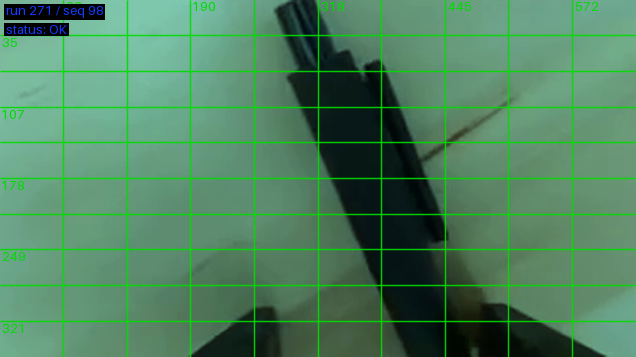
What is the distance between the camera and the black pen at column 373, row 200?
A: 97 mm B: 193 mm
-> A
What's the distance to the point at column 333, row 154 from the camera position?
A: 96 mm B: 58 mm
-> A
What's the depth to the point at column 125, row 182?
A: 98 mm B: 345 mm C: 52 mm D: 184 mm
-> A
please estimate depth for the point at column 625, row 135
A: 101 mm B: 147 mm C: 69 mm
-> A
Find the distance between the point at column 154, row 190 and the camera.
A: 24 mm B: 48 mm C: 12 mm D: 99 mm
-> D
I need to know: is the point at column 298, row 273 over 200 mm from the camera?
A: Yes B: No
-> B
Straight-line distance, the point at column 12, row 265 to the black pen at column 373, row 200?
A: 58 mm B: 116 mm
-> A
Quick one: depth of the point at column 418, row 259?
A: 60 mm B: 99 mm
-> B
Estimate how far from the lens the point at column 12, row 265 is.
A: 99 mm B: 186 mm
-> A
